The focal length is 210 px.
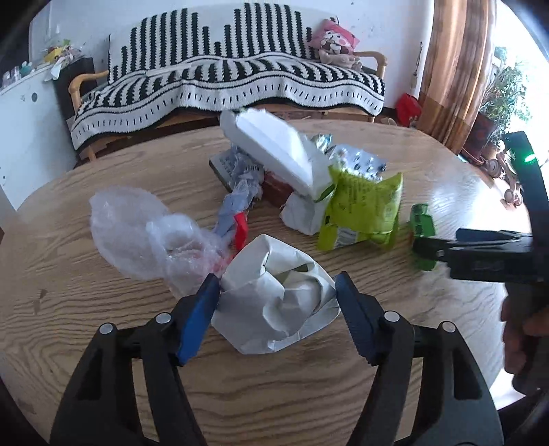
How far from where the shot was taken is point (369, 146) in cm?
34.6

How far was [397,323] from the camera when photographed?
6.4 cm

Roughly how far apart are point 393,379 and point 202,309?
0.256 feet

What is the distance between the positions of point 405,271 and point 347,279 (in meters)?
0.128

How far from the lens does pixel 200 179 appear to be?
0.253 meters

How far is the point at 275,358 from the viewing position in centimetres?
13.1

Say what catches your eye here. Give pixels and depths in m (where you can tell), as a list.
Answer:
- brown curtain (453, 69)
- crumpled white paper wad (275, 302): 0.090 m
- black-and-white striped cover (233, 82): 0.724 m

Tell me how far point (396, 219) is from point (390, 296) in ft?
0.237

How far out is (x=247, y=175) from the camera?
0.193 meters

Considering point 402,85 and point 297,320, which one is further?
point 402,85

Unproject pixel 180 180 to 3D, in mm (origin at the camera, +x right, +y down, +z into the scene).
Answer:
(-123, -53, 250)

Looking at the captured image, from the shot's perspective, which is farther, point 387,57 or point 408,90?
point 408,90

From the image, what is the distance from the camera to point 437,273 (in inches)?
7.03

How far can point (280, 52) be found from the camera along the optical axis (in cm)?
103.1

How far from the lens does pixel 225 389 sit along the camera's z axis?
11.1cm

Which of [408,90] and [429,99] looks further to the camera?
[408,90]

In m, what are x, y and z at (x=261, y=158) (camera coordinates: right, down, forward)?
(-0.011, -0.054, 0.174)

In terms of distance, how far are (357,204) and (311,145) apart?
7.2cm
